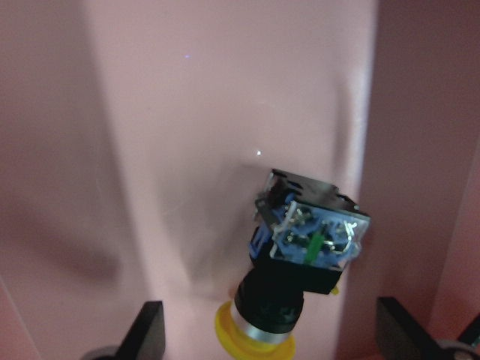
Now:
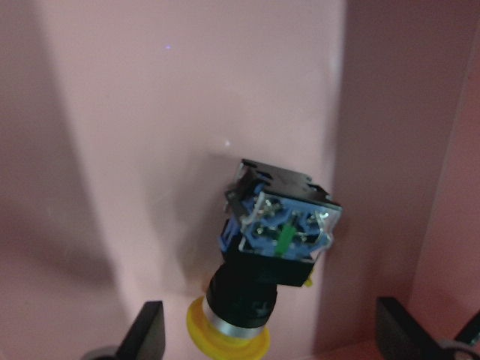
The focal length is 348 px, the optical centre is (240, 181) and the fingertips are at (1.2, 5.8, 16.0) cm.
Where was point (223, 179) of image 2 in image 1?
[252, 188]
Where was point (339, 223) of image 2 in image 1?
[367, 233]
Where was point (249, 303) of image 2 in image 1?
[277, 309]
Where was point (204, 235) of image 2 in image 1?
[232, 241]
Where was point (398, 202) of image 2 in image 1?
[423, 212]
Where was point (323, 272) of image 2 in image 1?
[347, 281]
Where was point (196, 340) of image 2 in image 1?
[224, 344]
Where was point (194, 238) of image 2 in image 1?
[222, 244]
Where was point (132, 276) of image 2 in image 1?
[162, 279]
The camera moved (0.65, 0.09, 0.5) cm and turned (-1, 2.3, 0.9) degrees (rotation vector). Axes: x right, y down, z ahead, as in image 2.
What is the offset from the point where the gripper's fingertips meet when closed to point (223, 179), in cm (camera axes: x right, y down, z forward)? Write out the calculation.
Match in image 1: (252, 188)
Lens distortion: small
Corrected for the turn = (252, 188) rotated by (1, -2.3, -0.9) degrees = (238, 182)
Disparity in x = 238 - 223 = 15 px
Pixels from centre = 238 - 240 = -2 px
Depth = (focal length × move right - pixels from centre × move ahead) / disparity = (348 × 0.65 - (-2) × 0.5) / 15 = (226.2 - (-1)) / 15 = 227.2 / 15 = 15.1 cm
Right of the camera = (x - centre x) × depth / focal length = (223 - 240) × 15.1 / 348 = -0.7 cm
Down from the camera = (y - centre y) × depth / focal length = (179 - 181) × 15.1 / 348 = -0.1 cm
Offset = (right, down, depth) - fingertips = (-0.7, -0.1, 15.1) - (1.2, 5.8, 16.0) = (-1.9, -5.9, -0.9) cm
Is that point where the fingertips would close? no
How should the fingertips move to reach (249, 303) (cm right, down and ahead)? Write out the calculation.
Match in image 1: (277, 309)
Lens distortion: small
Corrected for the turn = (277, 309) rotated by (1, -2.3, -0.9) degrees = (265, 301)
Disparity in x = 265 - 249 = 16 px
Pixels from centre = 265 - 240 = 25 px
Depth = (focal length × move right - pixels from centre × move ahead) / disparity = (348 × 0.65 - 25 × 0.5) / 16 = (226.2 - 12.5) / 16 = 213.7 / 16 = 13.4 cm
Right of the camera = (x - centre x) × depth / focal length = (249 - 240) × 13.4 / 348 = 0.3 cm
Down from the camera = (y - centre y) × depth / focal length = (303 - 181) × 13.4 / 348 = 4.7 cm
Offset = (right, down, depth) - fingertips = (0.3, 4.7, 13.4) - (1.2, 5.8, 16.0) = (-0.9, -1.1, -2.6) cm
Is that point where the fingertips would close? maybe
